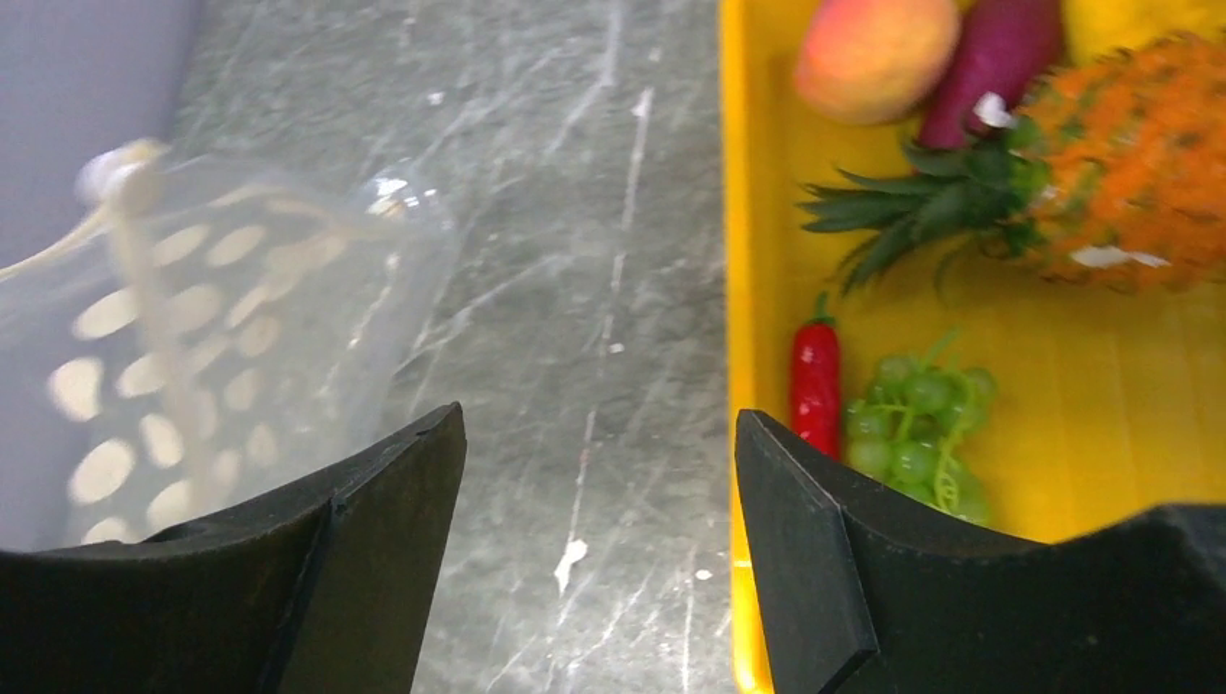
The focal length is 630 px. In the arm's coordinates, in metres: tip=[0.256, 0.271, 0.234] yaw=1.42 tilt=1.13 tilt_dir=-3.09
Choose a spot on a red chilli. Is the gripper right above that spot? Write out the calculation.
Red chilli: pixel (814, 343)
Going straight down, the gripper lands at: (776, 455)
Offset right in the image ≈ 0.028 m
Offset up in the image ≈ 0.056 m
Image right, in the arm's axes = (cos(yaw), sin(yaw)) = (cos(1.42), sin(1.42)) = (0.150, 0.989)
Image up, in the arm's axes = (-sin(yaw), cos(yaw)) = (-0.989, 0.150)
Move = offset right · image right + offset up · image up = 0.028 · (0.150, 0.989) + 0.056 · (-0.989, 0.150) = (-0.051, 0.036) m
New position = tip + move = (0.256, 0.271) + (-0.051, 0.036) = (0.205, 0.307) m
Distance to move = √((-0.051)² + 0.036²) = 0.062 m
Lined up (within 0.02 m)? 0.062 ≥ 0.02, so no
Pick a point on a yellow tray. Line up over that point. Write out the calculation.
Yellow tray: pixel (1100, 444)
Going straight down, the gripper lands at: (776, 455)
Offset right in the image ≈ 0.151 m
Offset up in the image ≈ 0.003 m
Image right, in the arm's axes = (cos(yaw), sin(yaw)) = (cos(1.42), sin(1.42)) = (0.150, 0.989)
Image up, in the arm's axes = (-sin(yaw), cos(yaw)) = (-0.989, 0.150)
Move = offset right · image right + offset up · image up = 0.151 · (0.150, 0.989) + 0.003 · (-0.989, 0.150) = (0.020, 0.150) m
New position = tip + move = (0.256, 0.271) + (0.020, 0.150) = (0.276, 0.421) m
Distance to move = √(0.020² + 0.150²) = 0.151 m
Lined up before the move (within 0.02 m)? 0.151 ≥ 0.02, so no
